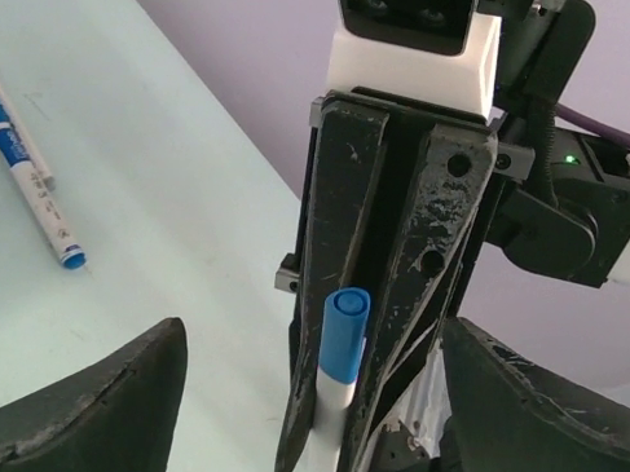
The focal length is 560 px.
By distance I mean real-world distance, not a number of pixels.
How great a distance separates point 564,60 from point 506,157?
0.08 m

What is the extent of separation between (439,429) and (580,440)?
603 mm

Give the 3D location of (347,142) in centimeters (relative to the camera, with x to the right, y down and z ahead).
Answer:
(1.1, -3.0, 18.3)

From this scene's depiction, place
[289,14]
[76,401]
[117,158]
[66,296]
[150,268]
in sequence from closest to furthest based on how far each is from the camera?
[76,401], [66,296], [150,268], [117,158], [289,14]

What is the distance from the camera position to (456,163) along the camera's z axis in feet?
0.58

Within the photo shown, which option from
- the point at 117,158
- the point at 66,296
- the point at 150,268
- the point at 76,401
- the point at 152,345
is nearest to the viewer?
the point at 76,401

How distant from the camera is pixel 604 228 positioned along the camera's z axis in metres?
0.27

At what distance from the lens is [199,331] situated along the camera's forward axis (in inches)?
17.38

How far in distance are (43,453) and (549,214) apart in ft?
0.78

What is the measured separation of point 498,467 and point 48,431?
0.08m

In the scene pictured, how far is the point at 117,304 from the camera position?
395 mm

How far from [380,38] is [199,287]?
12.78 inches

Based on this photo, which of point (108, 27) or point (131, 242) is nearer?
point (131, 242)

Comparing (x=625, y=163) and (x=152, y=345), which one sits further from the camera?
(x=625, y=163)

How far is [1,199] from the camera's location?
0.37 metres

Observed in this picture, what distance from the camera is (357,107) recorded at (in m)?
0.18

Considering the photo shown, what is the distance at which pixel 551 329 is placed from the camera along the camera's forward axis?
0.71 meters

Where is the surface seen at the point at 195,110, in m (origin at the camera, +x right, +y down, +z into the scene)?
(-0.129, -0.135, 0.611)

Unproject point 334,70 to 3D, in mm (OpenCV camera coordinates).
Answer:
(7, -58, 198)

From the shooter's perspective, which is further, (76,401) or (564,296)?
(564,296)

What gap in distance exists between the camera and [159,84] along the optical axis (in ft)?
1.92

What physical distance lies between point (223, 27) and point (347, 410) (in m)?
0.60

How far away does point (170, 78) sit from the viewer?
60.8 cm
